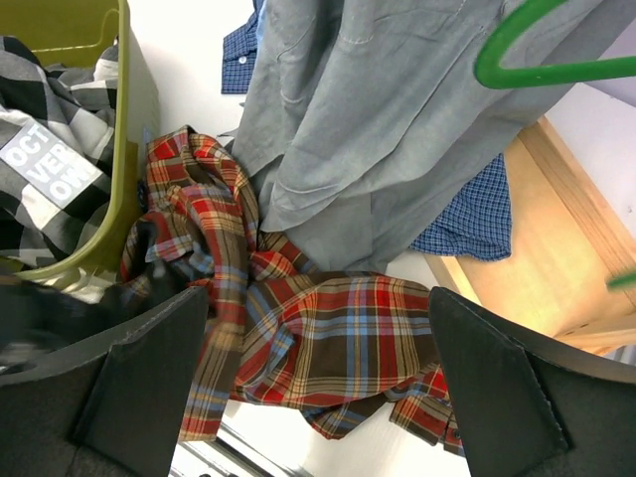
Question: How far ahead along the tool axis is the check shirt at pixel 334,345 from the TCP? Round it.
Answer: 10cm.

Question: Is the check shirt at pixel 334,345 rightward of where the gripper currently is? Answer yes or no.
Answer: Yes.

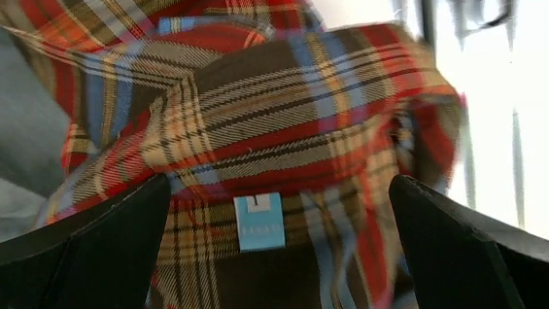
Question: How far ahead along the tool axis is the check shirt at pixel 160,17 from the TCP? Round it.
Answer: 9cm.

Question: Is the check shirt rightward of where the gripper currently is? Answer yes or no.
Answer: No.

